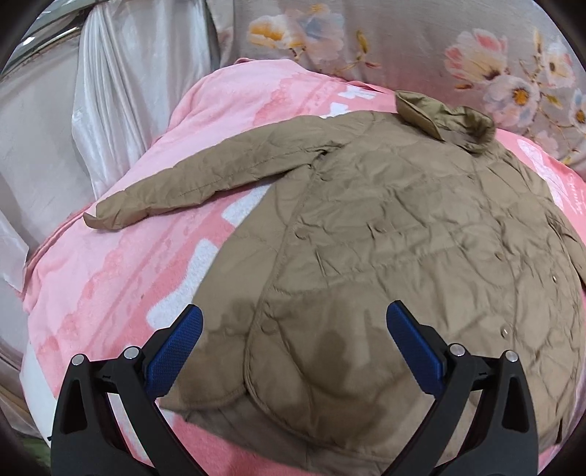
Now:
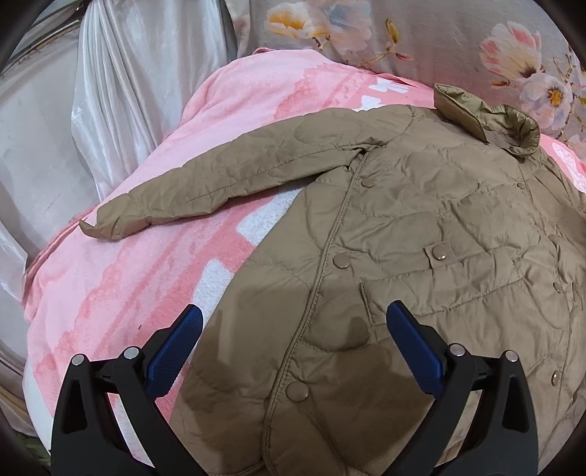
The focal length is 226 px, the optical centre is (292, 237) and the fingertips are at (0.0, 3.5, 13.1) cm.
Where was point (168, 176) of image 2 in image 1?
[161, 175]
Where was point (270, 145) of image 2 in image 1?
[248, 149]
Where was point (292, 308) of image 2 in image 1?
[264, 265]
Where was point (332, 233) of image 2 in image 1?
[295, 213]
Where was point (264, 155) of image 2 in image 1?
[244, 156]
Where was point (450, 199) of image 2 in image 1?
[394, 187]
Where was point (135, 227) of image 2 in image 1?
[135, 218]
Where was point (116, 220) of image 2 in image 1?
[118, 212]
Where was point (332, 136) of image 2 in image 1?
[299, 140]
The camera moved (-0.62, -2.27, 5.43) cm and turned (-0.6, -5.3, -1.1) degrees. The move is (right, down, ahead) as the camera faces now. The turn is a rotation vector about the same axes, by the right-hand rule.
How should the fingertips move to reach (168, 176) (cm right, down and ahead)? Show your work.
Match in image 1: (161, 175)
Lens distortion: too large to triangulate
Estimated depth ≈ 26.7 cm
Right of the camera ≈ -17.0 cm
Down from the camera ≈ -8.4 cm
From the fingertips = (right, down, depth) - fingertips = (-17.0, -8.4, 26.7) - (0.0, 3.5, 13.1) = (-17.0, -11.9, 13.6) cm
Between the fingers? no
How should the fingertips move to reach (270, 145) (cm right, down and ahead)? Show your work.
Match in image 1: (248, 149)
Lens distortion: small
Corrected for the turn = (248, 149) rotated by (0.6, 5.3, 1.1) degrees = (271, 147)
Shift in y = 147 - 145 = 2 px, too small to triangulate
Estimated depth ≈ 25.4 cm
Right of the camera ≈ -2.7 cm
Down from the camera ≈ -11.0 cm
From the fingertips = (right, down, depth) - fingertips = (-2.7, -11.0, 25.4) - (0.0, 3.5, 13.1) = (-2.7, -14.5, 12.3) cm
Between the fingers? no
